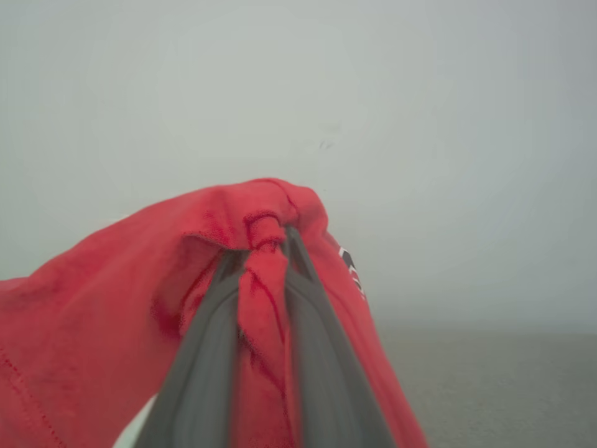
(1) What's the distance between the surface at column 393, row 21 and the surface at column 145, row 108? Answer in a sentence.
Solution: The surface at column 145, row 108 lies at a distance from the surface at column 393, row 21 of about 416 mm.
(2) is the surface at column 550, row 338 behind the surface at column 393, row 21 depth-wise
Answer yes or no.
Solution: Yes.
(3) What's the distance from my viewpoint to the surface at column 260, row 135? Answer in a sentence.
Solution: Judging by eye, the surface at column 260, row 135 is 506 mm from the camera.
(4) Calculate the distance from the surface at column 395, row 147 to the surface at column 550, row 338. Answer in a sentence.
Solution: The straight-line distance between the surface at column 395, row 147 and the surface at column 550, row 338 is 540 mm.
